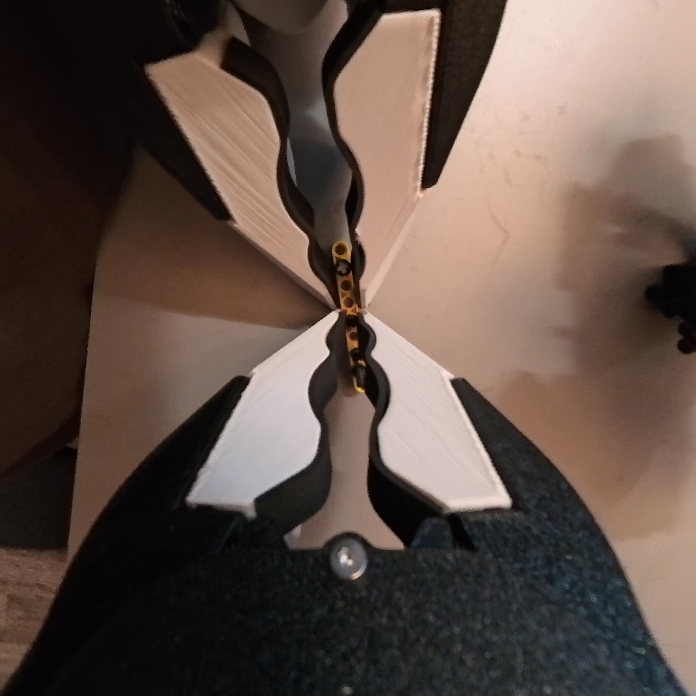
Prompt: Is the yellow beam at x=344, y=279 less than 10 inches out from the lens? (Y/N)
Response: Y.

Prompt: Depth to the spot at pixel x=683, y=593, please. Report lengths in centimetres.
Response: Around 20.8 centimetres.

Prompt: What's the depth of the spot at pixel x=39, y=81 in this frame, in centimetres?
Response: Around 10.0 centimetres.

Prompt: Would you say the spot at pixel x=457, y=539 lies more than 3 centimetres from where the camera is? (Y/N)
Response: Y.

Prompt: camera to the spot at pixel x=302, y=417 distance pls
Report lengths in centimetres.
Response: Around 8.3 centimetres.

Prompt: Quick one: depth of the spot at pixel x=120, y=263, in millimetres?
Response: Around 155 millimetres.

